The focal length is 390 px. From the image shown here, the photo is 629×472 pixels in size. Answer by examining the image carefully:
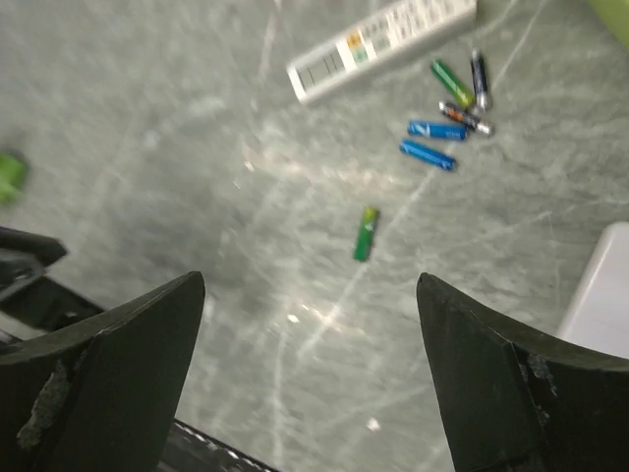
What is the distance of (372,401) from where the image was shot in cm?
30.8

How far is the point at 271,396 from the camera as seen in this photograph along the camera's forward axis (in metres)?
0.339

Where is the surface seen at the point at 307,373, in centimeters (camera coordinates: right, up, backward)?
(-1.2, -11.8, -32.8)

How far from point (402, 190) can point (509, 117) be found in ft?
0.304

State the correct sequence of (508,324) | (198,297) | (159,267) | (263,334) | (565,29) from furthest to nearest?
(159,267)
(263,334)
(565,29)
(198,297)
(508,324)

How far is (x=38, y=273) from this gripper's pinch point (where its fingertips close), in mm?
187

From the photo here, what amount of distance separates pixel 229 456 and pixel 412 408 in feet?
0.582

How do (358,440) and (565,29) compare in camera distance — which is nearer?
(565,29)

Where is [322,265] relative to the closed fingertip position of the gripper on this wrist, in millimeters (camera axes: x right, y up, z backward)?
(6, -8, -177)

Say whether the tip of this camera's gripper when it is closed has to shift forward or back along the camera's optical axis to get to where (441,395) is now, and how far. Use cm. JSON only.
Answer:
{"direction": "back", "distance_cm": 3.2}

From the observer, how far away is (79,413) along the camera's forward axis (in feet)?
0.247

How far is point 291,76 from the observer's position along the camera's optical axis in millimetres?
322

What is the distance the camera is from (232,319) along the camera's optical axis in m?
0.355

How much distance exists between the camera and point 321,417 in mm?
322

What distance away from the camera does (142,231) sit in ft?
1.300

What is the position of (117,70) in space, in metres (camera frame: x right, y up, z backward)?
(-0.222, 0.178, -0.416)

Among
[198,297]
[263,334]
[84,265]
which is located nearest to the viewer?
[198,297]

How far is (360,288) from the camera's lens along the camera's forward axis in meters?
0.315

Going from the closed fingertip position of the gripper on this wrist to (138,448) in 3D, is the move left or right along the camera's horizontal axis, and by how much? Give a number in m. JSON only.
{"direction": "left", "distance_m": 0.042}

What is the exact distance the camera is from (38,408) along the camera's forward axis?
0.065 meters

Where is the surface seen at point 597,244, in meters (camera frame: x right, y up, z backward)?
(0.186, -0.007, -0.258)

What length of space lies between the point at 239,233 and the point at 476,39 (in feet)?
0.823

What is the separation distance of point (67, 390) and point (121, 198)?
380mm

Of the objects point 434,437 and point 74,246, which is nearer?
point 434,437

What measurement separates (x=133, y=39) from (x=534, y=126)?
401 mm

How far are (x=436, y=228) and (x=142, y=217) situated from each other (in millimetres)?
291

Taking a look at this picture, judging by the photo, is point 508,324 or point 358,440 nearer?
point 508,324
